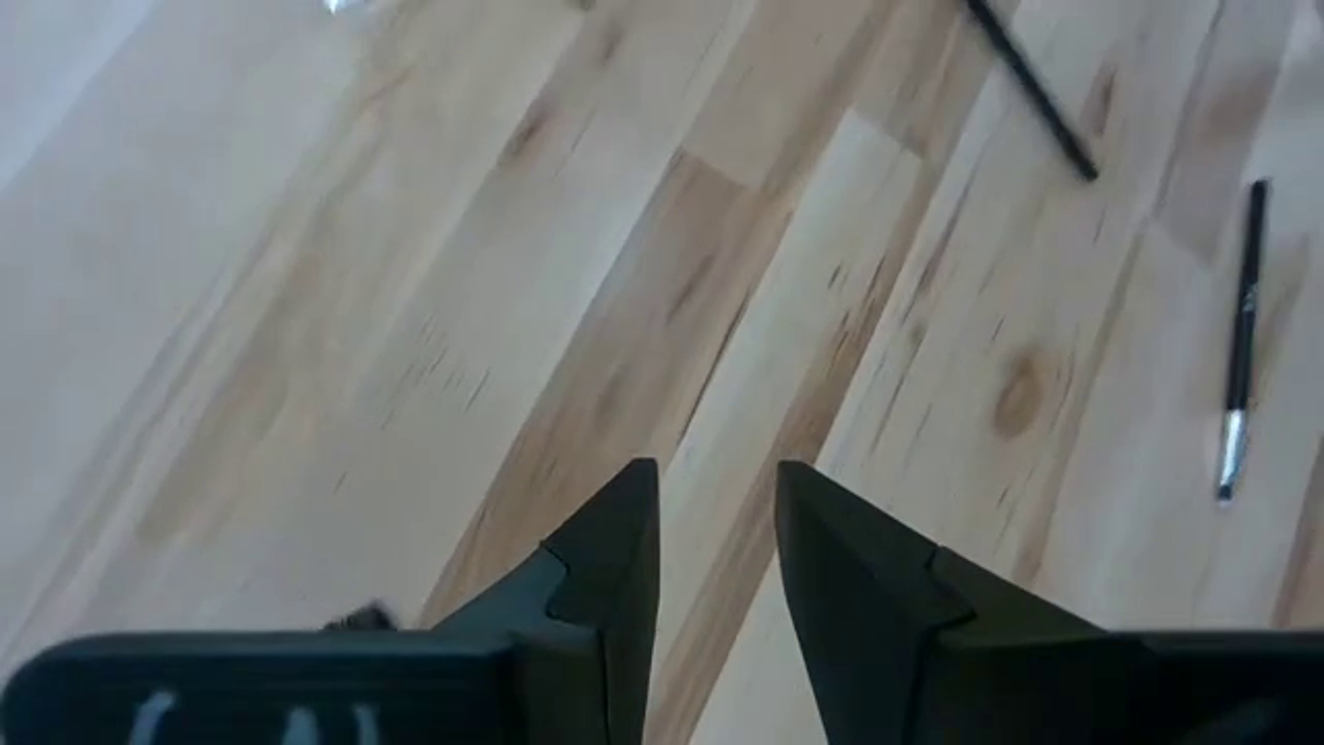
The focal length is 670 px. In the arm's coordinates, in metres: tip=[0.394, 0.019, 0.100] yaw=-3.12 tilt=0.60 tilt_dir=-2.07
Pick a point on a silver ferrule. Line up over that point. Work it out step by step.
Silver ferrule: pixel (1234, 423)
Where the gripper would land: (601, 494)
Error right in the image ≈ 0.265 m
Error up in the image ≈ 0.027 m
Image right, in the arm's axes = (cos(yaw), sin(yaw)) = (cos(-3.12), sin(-3.12)) = (-1.000, -0.022)
Image up, in the arm's axes = (-sin(yaw), cos(yaw)) = (0.022, -1.000)
Move = error right * image right + error up * image up = 0.265 * (-1.000, -0.022) + 0.027 * (0.022, -1.000) = (-0.264, -0.033) m
Target = tip + move = (0.394, 0.019) + (-0.264, -0.033) = (0.130, -0.014) m
Length of the move = sqrt((-0.264)^2 + (-0.033)^2) = 0.266 m
Lined up to begin with (within 0.02 m)? 0.266 >= 0.02, so no
